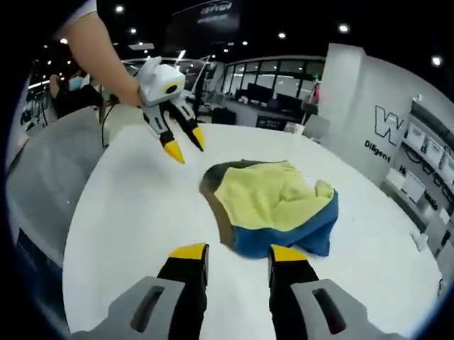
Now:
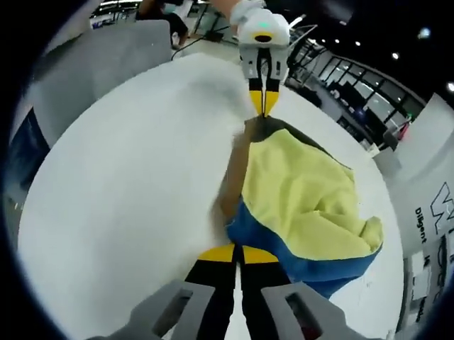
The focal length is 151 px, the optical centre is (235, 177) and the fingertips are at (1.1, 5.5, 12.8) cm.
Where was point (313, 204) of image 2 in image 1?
[277, 198]
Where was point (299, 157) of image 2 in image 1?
[250, 177]
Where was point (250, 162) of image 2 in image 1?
[223, 204]
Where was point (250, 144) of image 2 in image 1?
[214, 194]
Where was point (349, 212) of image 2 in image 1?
[300, 188]
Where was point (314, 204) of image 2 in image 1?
[277, 198]
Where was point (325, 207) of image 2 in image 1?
[285, 196]
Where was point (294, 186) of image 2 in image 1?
[259, 196]
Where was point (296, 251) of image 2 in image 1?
[286, 227]
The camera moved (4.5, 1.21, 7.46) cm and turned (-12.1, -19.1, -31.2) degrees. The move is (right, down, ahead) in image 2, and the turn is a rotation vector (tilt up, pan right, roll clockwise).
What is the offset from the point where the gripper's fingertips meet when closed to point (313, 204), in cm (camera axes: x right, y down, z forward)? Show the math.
Match in image 1: (277, 198)
Lens distortion: too large to triangulate
Depth by eye ≈ 17.4 cm
Right of the camera ≈ 10.2 cm
Down from the camera ≈ 3.5 cm
From the fingertips = (right, down, depth) - fingertips = (10.2, 3.5, 17.4) - (1.1, 5.5, 12.8) = (9.1, -2.0, 4.6) cm
Is that point where the fingertips would close? no
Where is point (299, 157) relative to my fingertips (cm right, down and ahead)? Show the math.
Match in image 1: (250, 177)
Lens distortion: too large to triangulate
Depth by eye ≈ 20.2 cm
Right of the camera ≈ 9.3 cm
Down from the camera ≈ -2.9 cm
From the fingertips = (right, down, depth) - fingertips = (9.3, -2.9, 20.2) - (1.1, 5.5, 12.8) = (8.2, -8.4, 7.4) cm
Is that point where the fingertips would close? no
